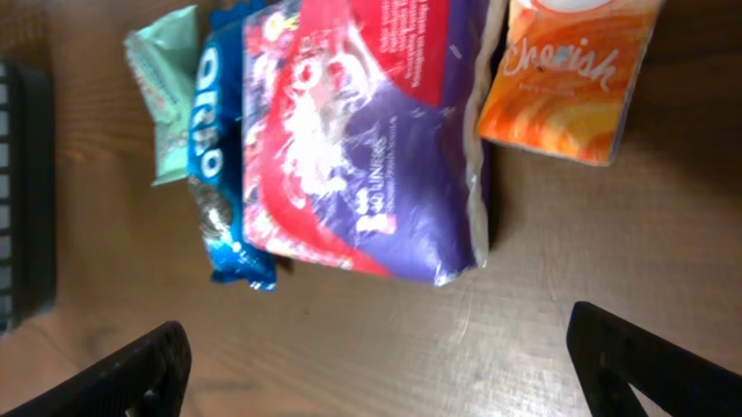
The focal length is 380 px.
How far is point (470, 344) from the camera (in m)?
0.190
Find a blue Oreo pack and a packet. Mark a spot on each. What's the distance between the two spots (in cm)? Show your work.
Blue Oreo pack: pixel (240, 262), depth ≈ 23.6 cm
Packet: pixel (577, 39), depth ≈ 13.0 cm
Offset across the image ≈ 17.9 cm
Depth offset = 23.6 − 13.0 = 10.6 cm
Straight-line distance = √(offset across the image² + depth offset²) = √(17.9² + 10.6²) = 20.8 cm
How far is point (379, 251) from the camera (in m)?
0.156
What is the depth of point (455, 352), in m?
0.195
